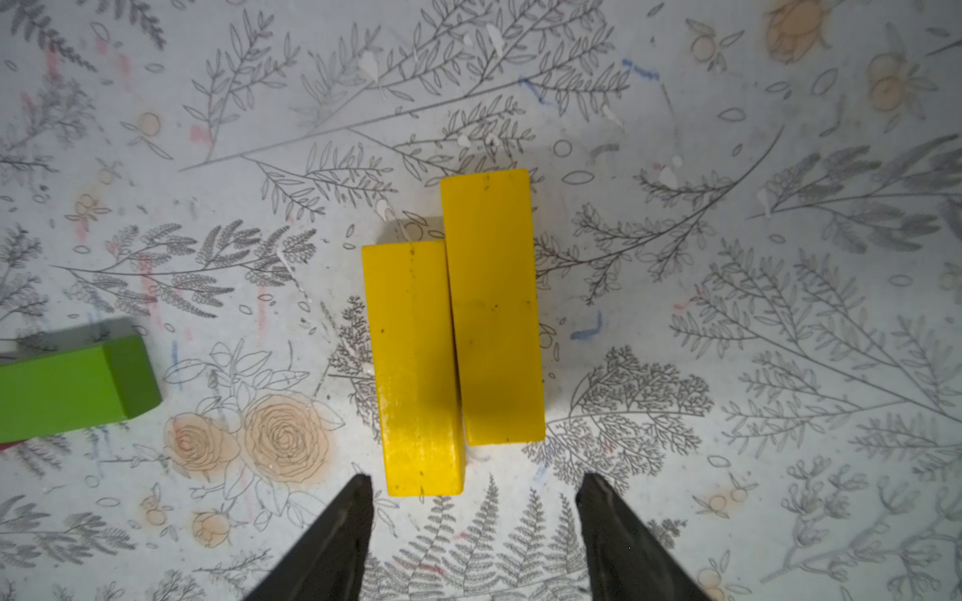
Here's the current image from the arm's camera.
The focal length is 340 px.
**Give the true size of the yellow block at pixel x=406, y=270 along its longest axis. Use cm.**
9.0 cm

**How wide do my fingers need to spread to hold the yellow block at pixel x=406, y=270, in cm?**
3.0 cm

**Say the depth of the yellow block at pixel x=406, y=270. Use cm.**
11.8 cm

